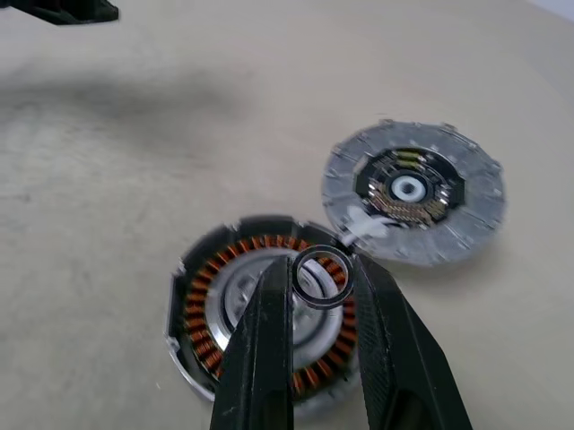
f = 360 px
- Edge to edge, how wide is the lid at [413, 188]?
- about 3.4 inches
